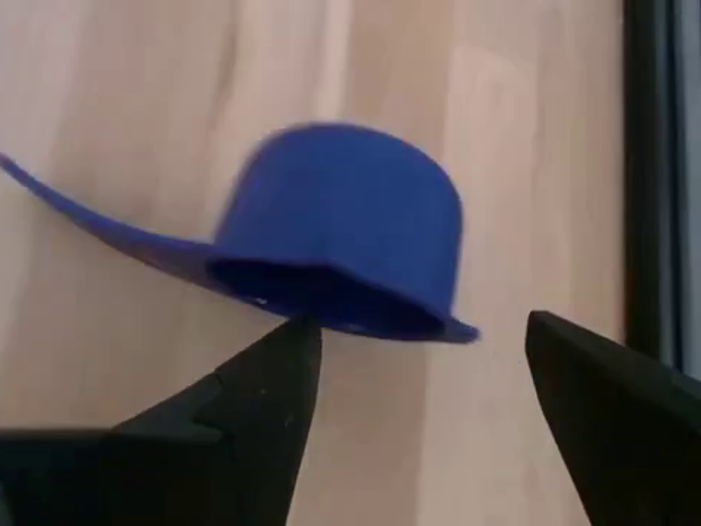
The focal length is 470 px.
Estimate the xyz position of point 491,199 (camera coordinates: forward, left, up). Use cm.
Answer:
(20.6, -6.3, 2.8)

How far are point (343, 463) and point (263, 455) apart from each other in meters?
0.110

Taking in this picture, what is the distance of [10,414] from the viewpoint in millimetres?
150

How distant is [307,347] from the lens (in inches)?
3.73

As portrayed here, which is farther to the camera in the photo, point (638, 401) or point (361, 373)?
point (361, 373)

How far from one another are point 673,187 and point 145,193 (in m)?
0.239

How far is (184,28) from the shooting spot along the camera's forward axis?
18.1 cm

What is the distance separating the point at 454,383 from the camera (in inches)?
7.46

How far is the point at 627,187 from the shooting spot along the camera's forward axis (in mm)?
227

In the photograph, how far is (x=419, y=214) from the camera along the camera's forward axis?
0.116 meters

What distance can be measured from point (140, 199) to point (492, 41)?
0.171 metres

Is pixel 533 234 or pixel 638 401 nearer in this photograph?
pixel 638 401

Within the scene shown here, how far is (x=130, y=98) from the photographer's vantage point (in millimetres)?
173

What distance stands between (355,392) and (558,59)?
0.188 metres

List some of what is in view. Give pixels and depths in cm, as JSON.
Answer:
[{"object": "dark blue plastic measuring cup", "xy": [335, 233], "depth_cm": 10.5}]

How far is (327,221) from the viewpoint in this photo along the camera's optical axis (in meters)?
0.107

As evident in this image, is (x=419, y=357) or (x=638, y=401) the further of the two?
(x=419, y=357)

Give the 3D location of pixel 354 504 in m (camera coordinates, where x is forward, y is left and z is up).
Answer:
(0.172, -0.002, -0.089)
